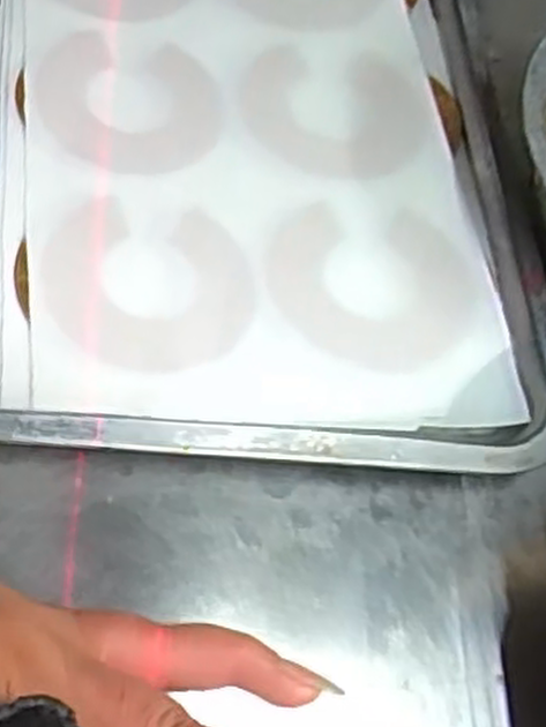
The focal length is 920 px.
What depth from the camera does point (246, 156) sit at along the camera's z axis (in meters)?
0.415

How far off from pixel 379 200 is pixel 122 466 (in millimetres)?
175

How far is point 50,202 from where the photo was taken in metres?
0.372

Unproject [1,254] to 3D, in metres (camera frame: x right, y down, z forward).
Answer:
(-0.108, -0.043, 0.354)

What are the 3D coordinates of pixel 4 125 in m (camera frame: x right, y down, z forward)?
(-0.117, -0.104, 0.390)

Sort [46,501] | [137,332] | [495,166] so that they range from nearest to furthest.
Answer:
1. [46,501]
2. [137,332]
3. [495,166]

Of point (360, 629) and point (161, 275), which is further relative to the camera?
point (161, 275)

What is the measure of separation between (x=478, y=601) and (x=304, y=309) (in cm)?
12.7

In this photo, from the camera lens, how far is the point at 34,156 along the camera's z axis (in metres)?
0.386

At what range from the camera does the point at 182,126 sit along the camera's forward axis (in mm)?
414

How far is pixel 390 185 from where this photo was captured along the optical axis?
0.428 metres

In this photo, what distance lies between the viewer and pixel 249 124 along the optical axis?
0.428 meters

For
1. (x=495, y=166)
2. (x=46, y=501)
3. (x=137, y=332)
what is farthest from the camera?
(x=495, y=166)

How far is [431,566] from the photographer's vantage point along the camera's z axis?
349mm

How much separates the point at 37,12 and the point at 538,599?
1.092ft

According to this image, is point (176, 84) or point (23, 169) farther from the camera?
point (176, 84)

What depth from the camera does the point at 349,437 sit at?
342 mm

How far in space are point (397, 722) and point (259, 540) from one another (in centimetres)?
7.5

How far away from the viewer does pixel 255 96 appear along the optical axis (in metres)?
0.435

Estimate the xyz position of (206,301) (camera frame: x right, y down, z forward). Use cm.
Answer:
(-2.7, -2.4, 36.5)

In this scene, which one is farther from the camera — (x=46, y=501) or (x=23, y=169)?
(x=23, y=169)

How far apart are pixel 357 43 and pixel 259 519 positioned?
0.819ft
